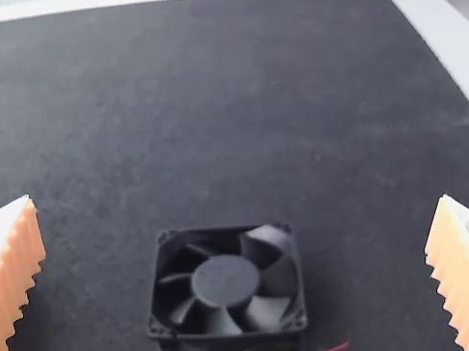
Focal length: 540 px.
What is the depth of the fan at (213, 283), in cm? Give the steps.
True size ≈ 9.1 cm
Edges: (153, 288), (301, 278)
Size in the image = √((301 − 153)² + (288 − 278)²) = 148 px
Depth = focal length × true size / size in the image = 540 × 9.1 / 148 = 33.2 cm
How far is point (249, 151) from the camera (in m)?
0.493
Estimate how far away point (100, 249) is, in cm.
39.1
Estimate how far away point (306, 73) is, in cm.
63.1
